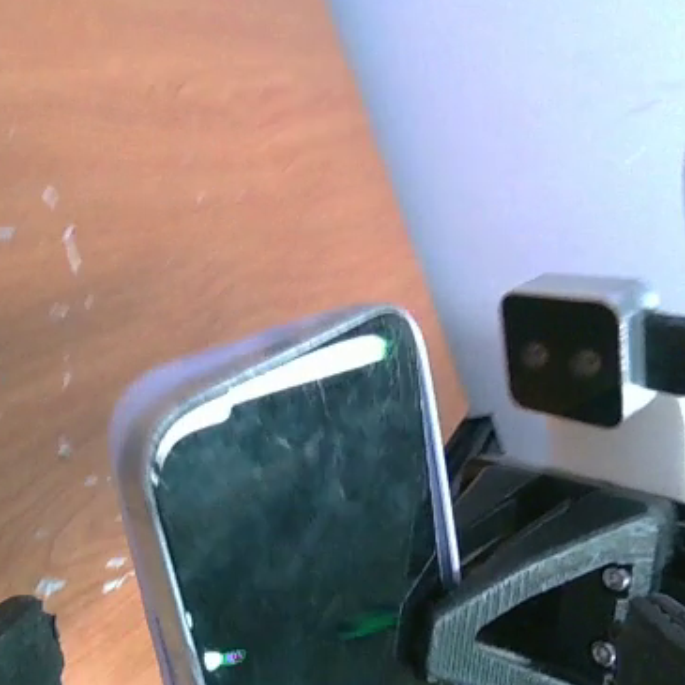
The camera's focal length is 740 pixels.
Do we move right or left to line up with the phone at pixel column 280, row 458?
Confirmed: left.

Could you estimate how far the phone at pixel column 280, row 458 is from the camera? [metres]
Roughly 0.135 meters.

